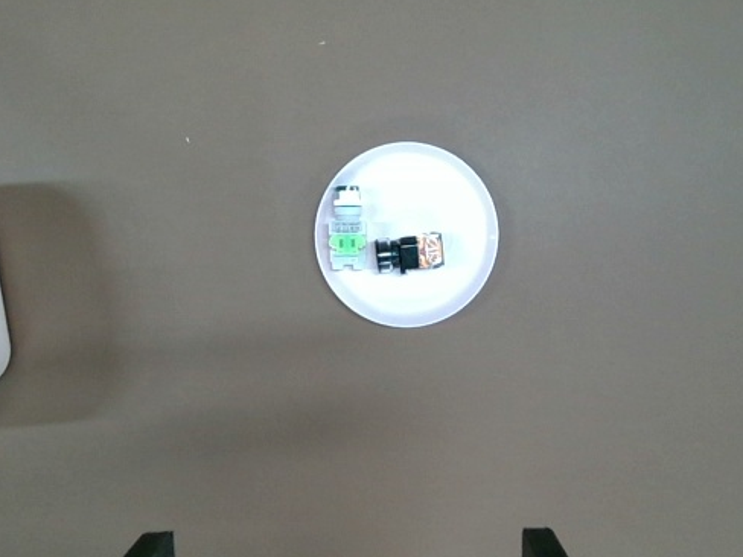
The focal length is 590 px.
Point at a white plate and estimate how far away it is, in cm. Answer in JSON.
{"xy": [419, 187], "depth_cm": 59.8}
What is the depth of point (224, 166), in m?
0.602
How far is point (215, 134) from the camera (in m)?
0.597
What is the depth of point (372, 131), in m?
0.595
